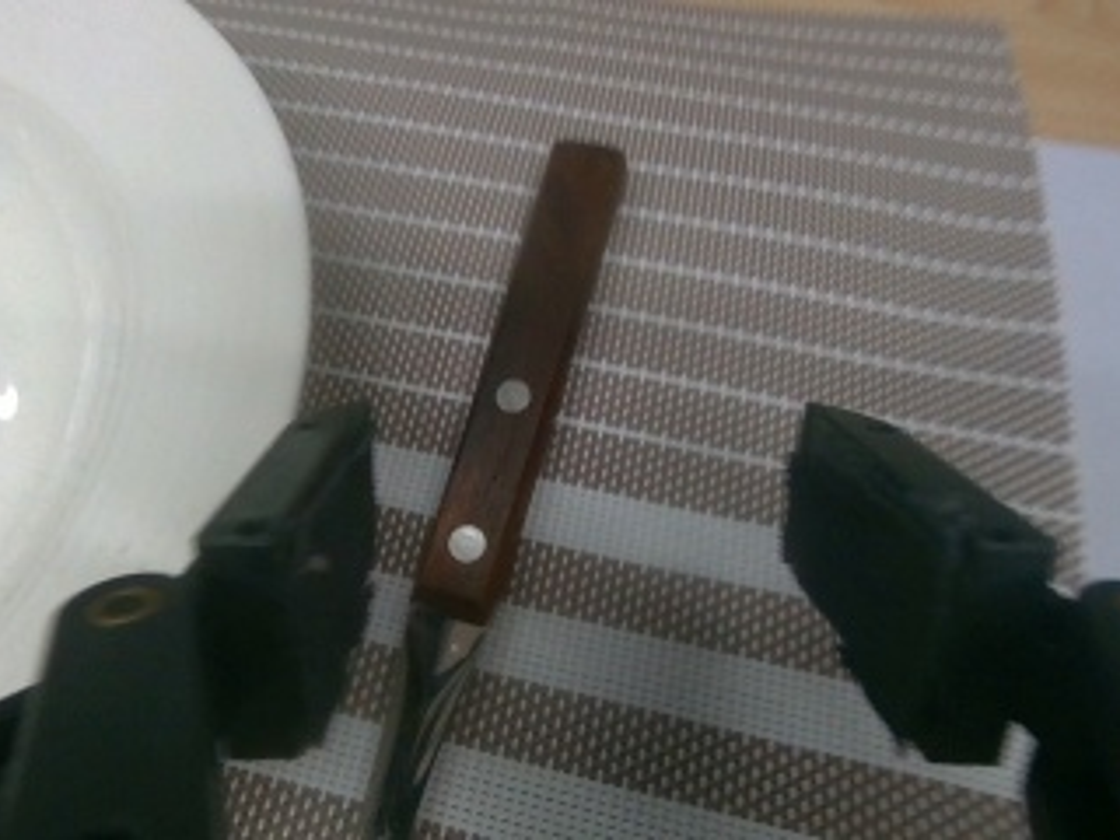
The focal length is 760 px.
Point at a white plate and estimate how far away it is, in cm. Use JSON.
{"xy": [36, 225], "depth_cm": 13.9}
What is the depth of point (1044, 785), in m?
0.064
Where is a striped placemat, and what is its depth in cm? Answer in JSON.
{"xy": [831, 271], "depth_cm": 15.2}
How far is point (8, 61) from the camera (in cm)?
14.0
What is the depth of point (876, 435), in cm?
8.8
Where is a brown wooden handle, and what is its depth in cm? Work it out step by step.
Pixel: (526, 369)
Endpoints: (484, 368), (561, 391)
Span in the image = √((561 − 484)² + (391 − 368)²) = 80 px
True span ≈ 1.4 cm
Depth = focal length × true span ÷ span in the image = 760 × 1.4 ÷ 80 = 13.3 cm
